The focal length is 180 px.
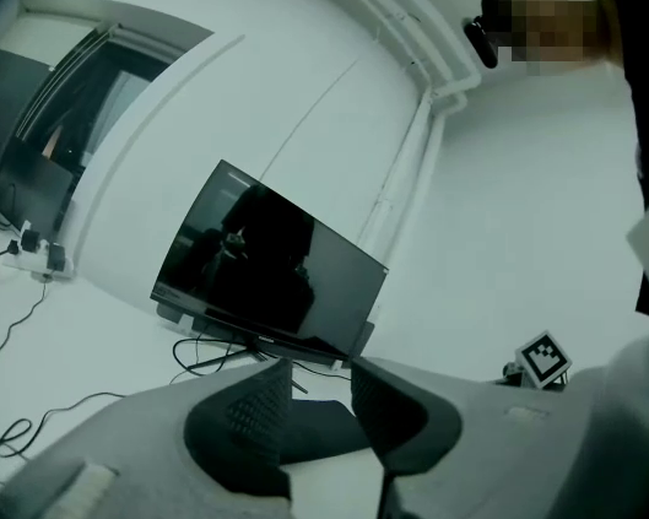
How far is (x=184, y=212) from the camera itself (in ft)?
1.747

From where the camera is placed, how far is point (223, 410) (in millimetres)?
49

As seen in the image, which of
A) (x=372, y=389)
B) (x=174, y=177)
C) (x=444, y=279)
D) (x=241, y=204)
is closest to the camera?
(x=372, y=389)

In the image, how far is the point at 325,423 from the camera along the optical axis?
36.5cm

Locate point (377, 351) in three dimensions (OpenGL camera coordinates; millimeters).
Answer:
(322, -562, -1030)

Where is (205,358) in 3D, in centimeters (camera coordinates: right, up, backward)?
(-31.3, -25.7, -40.0)

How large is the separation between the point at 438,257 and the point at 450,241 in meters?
0.127

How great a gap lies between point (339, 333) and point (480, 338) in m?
0.691

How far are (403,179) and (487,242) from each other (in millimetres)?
587

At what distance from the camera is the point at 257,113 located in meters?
0.610

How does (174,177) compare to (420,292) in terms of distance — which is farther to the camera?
(420,292)

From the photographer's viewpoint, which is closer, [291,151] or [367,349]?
[291,151]

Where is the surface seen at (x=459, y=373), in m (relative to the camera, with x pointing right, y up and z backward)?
(0.631, -0.528, -0.659)

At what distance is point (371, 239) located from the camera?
827mm

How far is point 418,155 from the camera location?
3.582 ft

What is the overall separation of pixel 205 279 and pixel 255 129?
0.594m

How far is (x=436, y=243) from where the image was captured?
107.9cm

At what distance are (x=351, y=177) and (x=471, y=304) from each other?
34.33 inches

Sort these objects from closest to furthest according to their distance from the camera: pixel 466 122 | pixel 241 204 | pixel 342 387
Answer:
pixel 241 204, pixel 342 387, pixel 466 122

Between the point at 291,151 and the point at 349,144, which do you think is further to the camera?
the point at 349,144

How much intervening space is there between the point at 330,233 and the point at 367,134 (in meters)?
0.710

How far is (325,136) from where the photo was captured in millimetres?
765

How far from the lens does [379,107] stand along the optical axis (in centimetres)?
90.6
